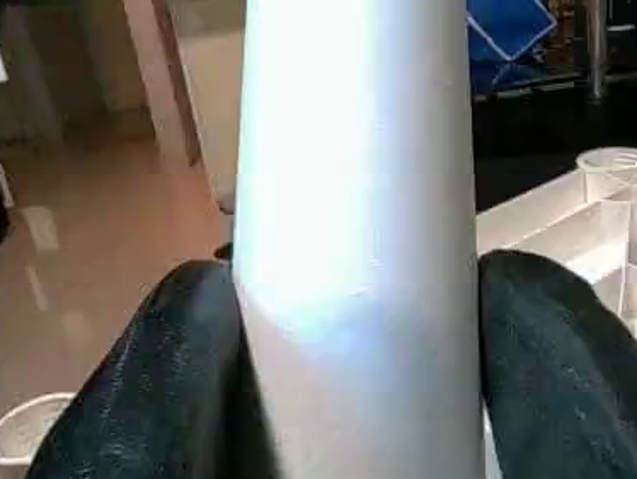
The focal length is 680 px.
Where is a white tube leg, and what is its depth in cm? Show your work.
Pixel: (356, 244)
Opposite edges: (238, 231), (473, 224)
Size in the image = sqrt((473 - 238)**2 + (231 - 224)**2) = 235 px
True size ~ 3.6 cm
Distance = focal length * true size / size in the image = 680 * 3.6 / 235 = 10.4 cm
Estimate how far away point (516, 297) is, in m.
0.10
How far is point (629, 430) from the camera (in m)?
0.07
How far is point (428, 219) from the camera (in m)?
0.10
